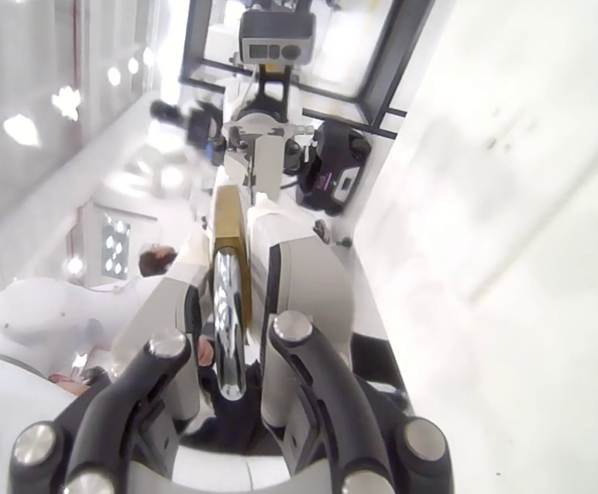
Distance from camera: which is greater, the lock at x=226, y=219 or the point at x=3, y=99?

point at x=3, y=99

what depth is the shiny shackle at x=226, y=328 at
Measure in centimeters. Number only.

10.5

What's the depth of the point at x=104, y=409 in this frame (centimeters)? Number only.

6.8

